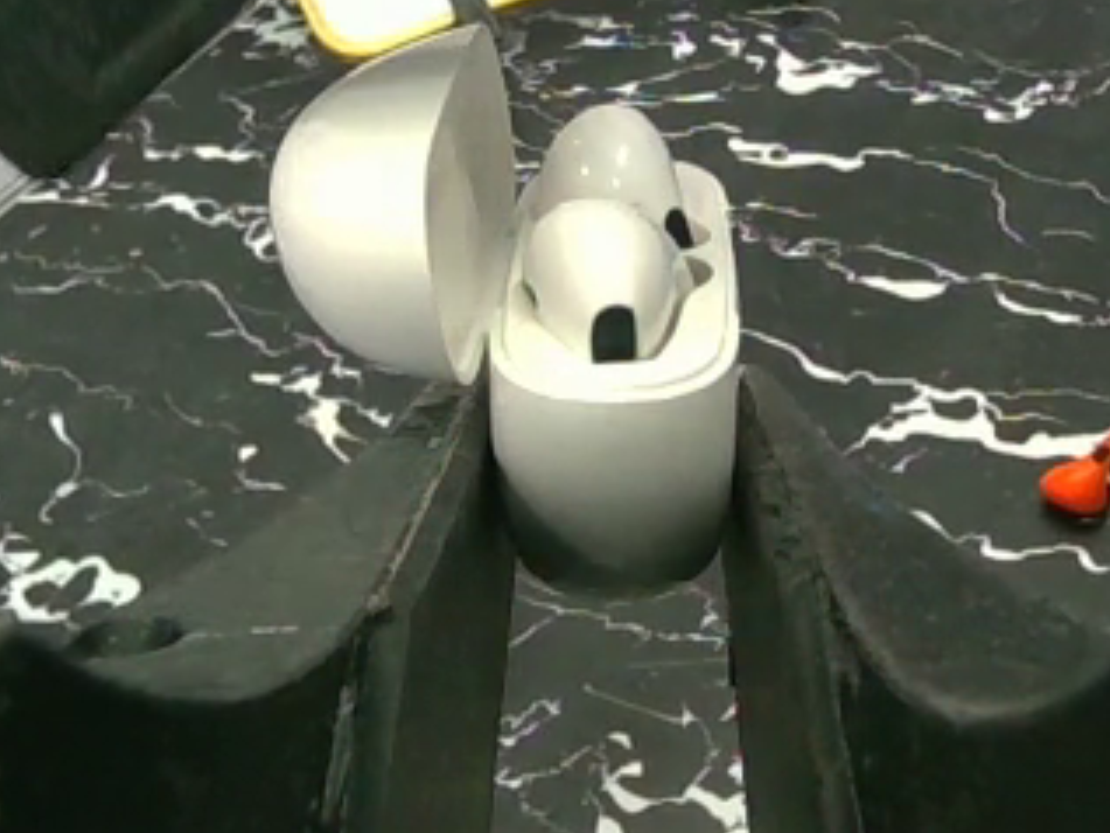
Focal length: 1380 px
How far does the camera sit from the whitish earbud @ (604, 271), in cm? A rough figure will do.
11 centimeters.
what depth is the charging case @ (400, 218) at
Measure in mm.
Depth: 104 millimeters.
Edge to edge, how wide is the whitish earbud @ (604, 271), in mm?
Maybe 14 millimeters.
